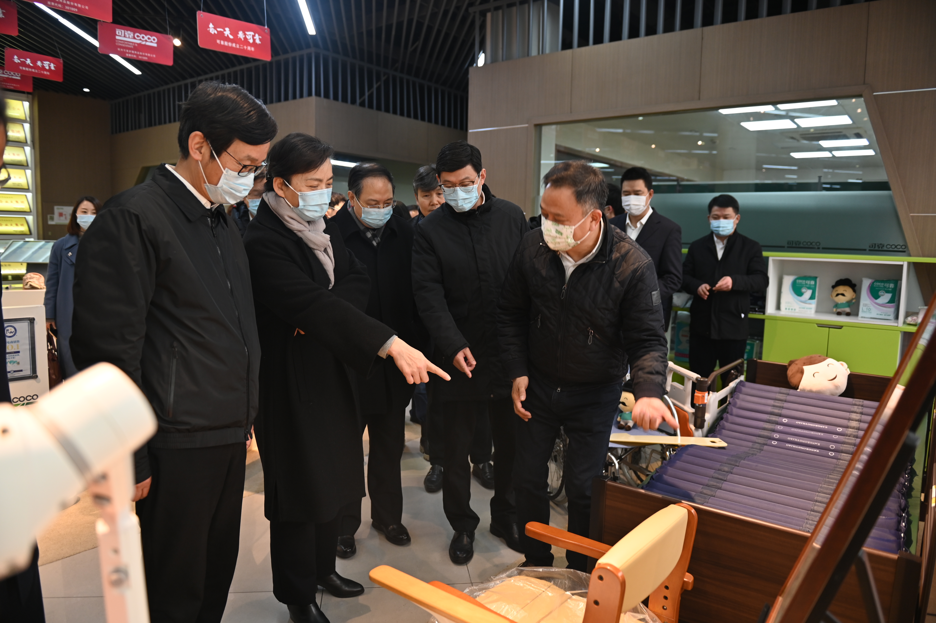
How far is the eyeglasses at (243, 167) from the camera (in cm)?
141.0
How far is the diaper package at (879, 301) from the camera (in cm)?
395.0
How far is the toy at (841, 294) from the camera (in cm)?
400.0
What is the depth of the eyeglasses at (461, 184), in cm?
231.0
